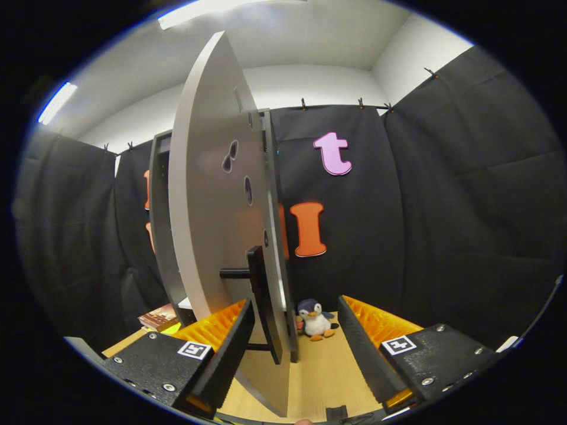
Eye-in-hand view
Input: Measure the surface at (367, 257) to the surface at (397, 272), straight line. In inches, please. Leave out the unit.
Output: 8.8
Input: Which one is deeper in the image, the small penguin plush toy or the surface at (332, 254)? If it isn't there, say null.
Output: surface at (332, 254)
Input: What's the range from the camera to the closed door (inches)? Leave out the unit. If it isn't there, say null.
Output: null
Input: Range to the surface at (292, 359) (inches)? Leave out the unit.
Output: 19.7
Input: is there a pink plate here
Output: no
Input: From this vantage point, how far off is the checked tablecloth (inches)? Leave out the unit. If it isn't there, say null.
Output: null
